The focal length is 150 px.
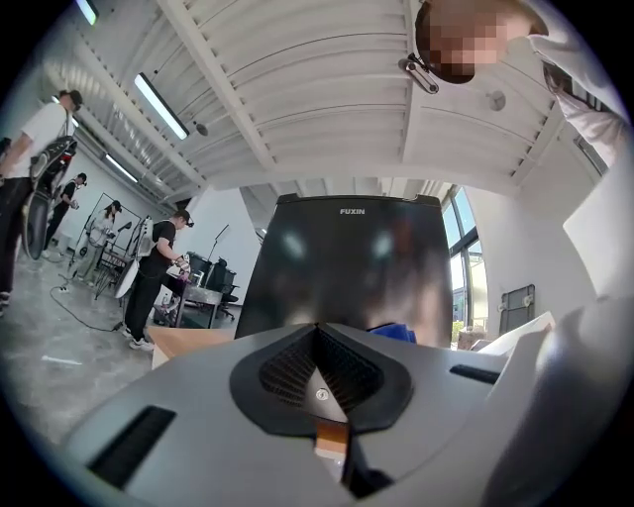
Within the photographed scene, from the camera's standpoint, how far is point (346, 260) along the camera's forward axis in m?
0.277

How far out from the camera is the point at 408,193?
5.048 m

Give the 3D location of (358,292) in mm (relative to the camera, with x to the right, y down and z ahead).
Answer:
(75, 73, 249)

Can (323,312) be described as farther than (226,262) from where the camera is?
No

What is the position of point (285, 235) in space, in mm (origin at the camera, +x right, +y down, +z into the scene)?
(-67, -36, 338)

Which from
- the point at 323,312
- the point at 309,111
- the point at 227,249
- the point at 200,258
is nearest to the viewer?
the point at 323,312

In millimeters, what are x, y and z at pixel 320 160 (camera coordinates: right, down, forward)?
(78, -1296, 1967)

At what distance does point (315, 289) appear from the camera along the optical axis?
271 mm

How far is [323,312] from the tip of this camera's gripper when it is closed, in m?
0.151

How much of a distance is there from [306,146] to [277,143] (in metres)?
0.431

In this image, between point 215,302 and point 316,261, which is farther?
point 215,302

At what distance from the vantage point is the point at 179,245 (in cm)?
233.0

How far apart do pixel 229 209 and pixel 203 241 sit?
1215 mm

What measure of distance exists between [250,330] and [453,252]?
5244 mm

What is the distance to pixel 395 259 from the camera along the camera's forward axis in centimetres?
25.2

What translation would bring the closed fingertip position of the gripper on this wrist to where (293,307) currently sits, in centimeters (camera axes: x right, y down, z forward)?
(-4.8, 5.3, 15.8)

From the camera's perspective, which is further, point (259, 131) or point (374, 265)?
point (259, 131)

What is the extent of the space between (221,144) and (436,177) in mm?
3246

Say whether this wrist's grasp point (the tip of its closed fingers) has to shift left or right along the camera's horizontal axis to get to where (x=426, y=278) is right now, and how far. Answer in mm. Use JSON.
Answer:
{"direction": "right", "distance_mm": 188}

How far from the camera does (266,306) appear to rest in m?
0.282

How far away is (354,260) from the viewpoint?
0.895ft

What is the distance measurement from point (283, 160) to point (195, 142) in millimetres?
1668

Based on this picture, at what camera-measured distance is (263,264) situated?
0.325m

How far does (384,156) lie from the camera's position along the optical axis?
168.3 centimetres

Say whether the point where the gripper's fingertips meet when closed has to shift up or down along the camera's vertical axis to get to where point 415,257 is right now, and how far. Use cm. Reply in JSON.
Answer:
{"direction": "up", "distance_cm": 4.0}

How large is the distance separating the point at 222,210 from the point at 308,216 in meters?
3.907

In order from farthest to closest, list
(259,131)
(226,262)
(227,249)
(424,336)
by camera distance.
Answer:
1. (227,249)
2. (226,262)
3. (259,131)
4. (424,336)
